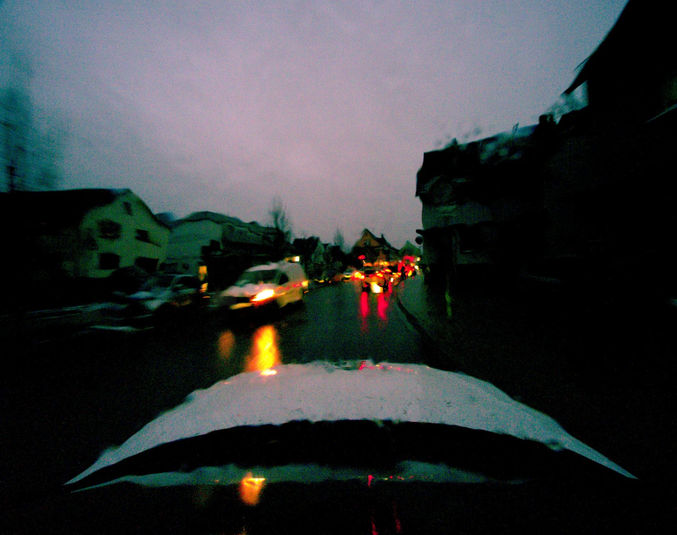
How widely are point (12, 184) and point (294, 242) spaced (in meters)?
14.1

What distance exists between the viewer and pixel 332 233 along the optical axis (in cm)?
3251

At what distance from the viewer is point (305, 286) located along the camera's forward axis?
464 inches

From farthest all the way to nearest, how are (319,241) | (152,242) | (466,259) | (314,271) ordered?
(319,241), (314,271), (152,242), (466,259)

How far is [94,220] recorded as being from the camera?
21.6 metres

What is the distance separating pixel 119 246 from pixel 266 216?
15865mm

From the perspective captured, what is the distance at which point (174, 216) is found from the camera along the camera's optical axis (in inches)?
1490

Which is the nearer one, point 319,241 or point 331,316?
point 331,316

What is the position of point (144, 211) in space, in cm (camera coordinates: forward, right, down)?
(2682, -2101, -571)

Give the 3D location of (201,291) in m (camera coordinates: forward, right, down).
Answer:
(9.95, -5.57, 1.00)

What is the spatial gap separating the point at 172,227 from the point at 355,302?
38.7 meters

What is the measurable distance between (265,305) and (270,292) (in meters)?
0.52

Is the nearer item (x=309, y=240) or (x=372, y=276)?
(x=372, y=276)

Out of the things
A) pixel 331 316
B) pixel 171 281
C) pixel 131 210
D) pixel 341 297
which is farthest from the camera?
pixel 131 210

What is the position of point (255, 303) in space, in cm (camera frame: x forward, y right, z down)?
(821, -284, 119)

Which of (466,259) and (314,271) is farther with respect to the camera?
(314,271)

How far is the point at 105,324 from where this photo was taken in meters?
7.65

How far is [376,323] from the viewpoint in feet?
22.9

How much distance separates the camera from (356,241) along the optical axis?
76867 mm

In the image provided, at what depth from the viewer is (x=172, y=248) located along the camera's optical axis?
3832cm

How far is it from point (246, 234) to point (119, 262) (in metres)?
22.0

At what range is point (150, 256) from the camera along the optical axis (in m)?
27.2

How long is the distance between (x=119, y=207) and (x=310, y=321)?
2708cm
